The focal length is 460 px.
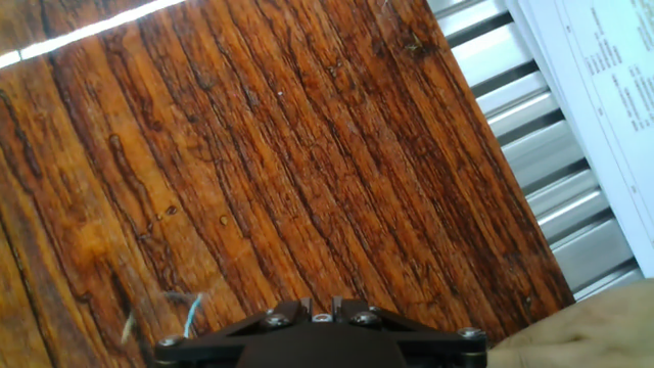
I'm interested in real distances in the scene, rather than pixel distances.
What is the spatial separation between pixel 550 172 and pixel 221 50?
241mm

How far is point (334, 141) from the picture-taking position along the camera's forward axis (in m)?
0.309

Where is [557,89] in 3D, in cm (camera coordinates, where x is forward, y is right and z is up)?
(33.1, 16.2, 6.4)

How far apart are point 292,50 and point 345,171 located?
0.290 feet

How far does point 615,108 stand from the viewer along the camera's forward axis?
13.19 inches

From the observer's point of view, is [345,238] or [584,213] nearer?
[345,238]

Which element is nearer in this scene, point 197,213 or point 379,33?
point 197,213

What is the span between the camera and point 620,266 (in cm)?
32.7

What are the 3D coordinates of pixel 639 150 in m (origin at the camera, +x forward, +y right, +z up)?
(0.334, 0.223, 0.021)

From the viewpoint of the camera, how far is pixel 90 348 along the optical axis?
278 mm

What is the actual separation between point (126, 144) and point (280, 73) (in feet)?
0.355

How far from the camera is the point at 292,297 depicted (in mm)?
296

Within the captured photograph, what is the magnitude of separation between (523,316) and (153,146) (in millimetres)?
270

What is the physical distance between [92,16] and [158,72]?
0.053 m

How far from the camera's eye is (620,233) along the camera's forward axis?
0.329 meters

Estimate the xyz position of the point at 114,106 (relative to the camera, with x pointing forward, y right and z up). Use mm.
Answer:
(292, -136, 46)

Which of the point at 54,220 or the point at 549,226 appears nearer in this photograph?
the point at 54,220

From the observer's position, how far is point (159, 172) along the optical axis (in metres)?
0.293

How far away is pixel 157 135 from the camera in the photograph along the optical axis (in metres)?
0.294

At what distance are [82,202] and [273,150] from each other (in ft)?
0.397

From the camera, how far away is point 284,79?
0.308m
